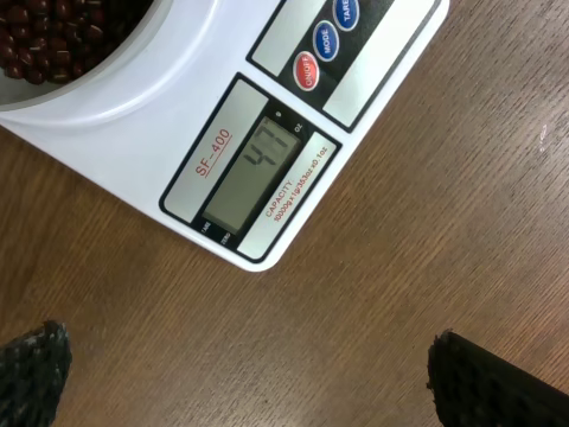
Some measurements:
- Up or down, and how much, to bring the fingers in line with the display at (260, 164) in the wrist camera picture?
- Up by 1.7cm
- Based on the hand-eye camera, up or down to aim at the white scale at (217, 131)?
- Up
- Along the line the hand is pointing, how far ahead of the fingertips does the display at (260, 164) lie?
- Roughly 9.3cm
- How far ahead along the tool axis is the white scale at (217, 131) from the TCP?
- Roughly 9.4cm
- Can you confirm the white scale at (217, 131) lies to the right of the end effector? Reply YES or NO.
- NO
